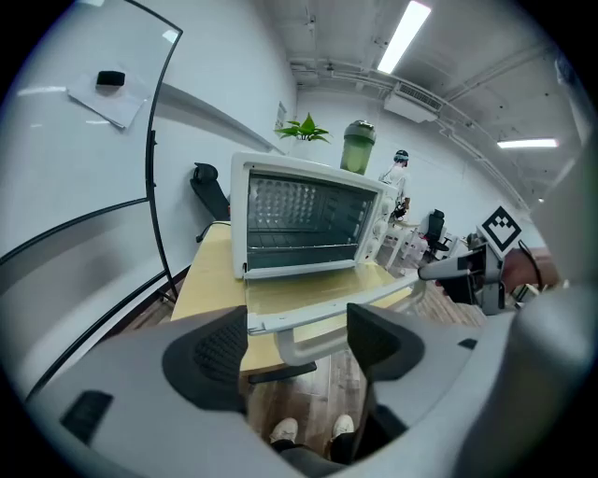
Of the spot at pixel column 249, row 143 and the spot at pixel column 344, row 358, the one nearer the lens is the spot at pixel column 344, row 358.
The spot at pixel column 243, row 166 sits 8 inches from the camera.
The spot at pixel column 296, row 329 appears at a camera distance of 9 inches.
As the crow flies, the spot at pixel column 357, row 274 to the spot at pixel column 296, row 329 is 11 inches.
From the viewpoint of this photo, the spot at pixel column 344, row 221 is 18 inches away.
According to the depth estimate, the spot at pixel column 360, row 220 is 16 inches from the camera.
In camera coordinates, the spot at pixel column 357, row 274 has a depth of 16 inches.
